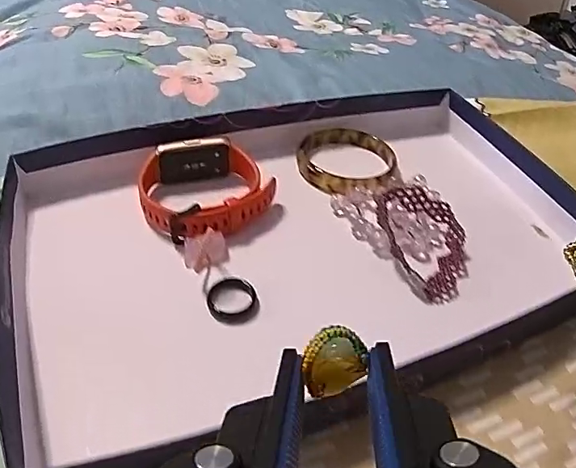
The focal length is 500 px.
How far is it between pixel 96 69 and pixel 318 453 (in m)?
0.468

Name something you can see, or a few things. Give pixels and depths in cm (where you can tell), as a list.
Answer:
- purple beaded lace bracelet [425,238]
- patterned beige cloth [489,382]: 19.4 cm
- tortoiseshell bangle [345,162]
- black band ring [233,297]
- orange-strapped smartwatch [203,190]
- white floor [69,358]: 19.2 cm

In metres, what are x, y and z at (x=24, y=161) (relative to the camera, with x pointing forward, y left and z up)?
(0.251, 0.149, 0.040)

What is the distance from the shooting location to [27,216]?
0.254 meters

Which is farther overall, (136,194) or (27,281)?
(136,194)

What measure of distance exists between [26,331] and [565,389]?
242 millimetres

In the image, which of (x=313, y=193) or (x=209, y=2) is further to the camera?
(x=209, y=2)

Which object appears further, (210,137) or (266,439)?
(210,137)

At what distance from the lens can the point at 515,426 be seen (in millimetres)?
178

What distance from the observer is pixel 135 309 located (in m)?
0.213

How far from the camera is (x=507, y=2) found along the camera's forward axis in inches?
78.46

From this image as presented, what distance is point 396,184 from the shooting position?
0.936 feet

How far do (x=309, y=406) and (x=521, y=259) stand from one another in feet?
0.521

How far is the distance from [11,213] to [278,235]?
140mm

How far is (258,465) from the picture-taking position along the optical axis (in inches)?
3.17

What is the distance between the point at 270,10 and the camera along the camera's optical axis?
0.841 meters

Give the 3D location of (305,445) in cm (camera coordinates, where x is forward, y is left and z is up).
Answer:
(17.3, -0.5, -7.8)

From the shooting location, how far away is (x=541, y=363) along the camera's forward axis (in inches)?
7.96
